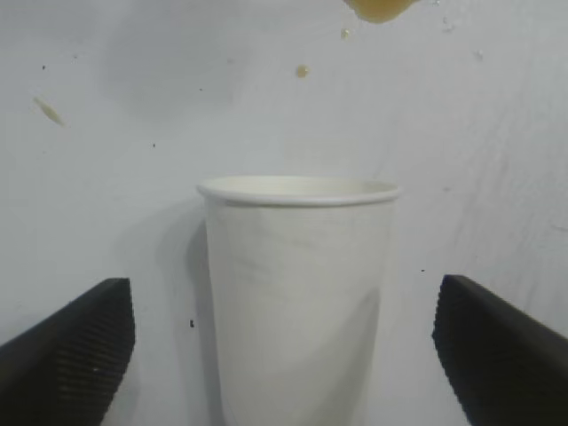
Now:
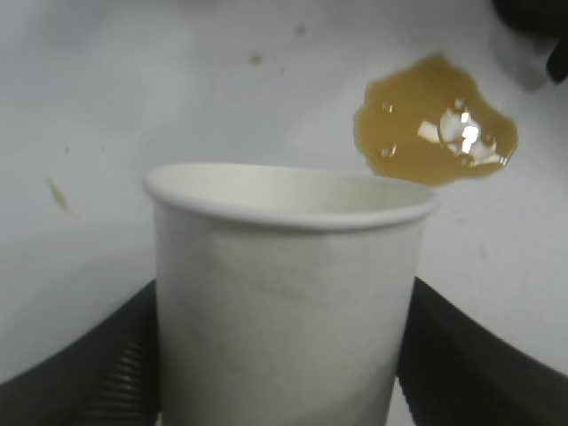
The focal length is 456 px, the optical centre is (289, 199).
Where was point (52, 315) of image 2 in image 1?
[72, 214]
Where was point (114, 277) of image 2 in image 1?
[116, 168]
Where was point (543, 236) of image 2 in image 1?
[531, 26]
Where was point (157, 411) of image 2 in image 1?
on the gripper
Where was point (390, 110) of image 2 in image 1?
out of view
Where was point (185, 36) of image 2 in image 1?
out of view
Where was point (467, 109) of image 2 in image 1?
out of view
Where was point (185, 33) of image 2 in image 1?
out of view
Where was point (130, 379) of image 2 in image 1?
on the gripper
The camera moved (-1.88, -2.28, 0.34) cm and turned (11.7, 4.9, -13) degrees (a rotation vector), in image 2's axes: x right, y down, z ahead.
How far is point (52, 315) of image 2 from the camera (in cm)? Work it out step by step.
Match in image 1: (72, 214)
Lens distortion: small
With the camera's turn undone = (72, 214) rotated by (-11.7, -4.9, 13) degrees = (9, 253)
Parallax in y = 253 - 315 = -62 px
Pixels from centre = 253 - 199 = 54 px
Depth = (focal length * move down - pixels from centre * move ahead) / parallax = (456 * (-2.28) - 54 * 0.34) / (-62) = (-1039.68 - 18.36) / (-62) = -1058.04 / (-62) = 17.1 cm
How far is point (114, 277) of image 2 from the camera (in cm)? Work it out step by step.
Match in image 1: (116, 168)
Lens distortion: small
With the camera's turn undone = (116, 168) rotated by (-11.7, -4.9, 13) degrees = (72, 217)
Parallax in y = 217 - 277 = -60 px
Pixels from centre = 217 - 199 = 18 px
Depth = (focal length * move down - pixels from centre * move ahead) / parallax = (456 * (-2.28) - 18 * 0.34) / (-60) = (-1039.68 - 6.12) / (-60) = -1045.8 / (-60) = 17.4 cm
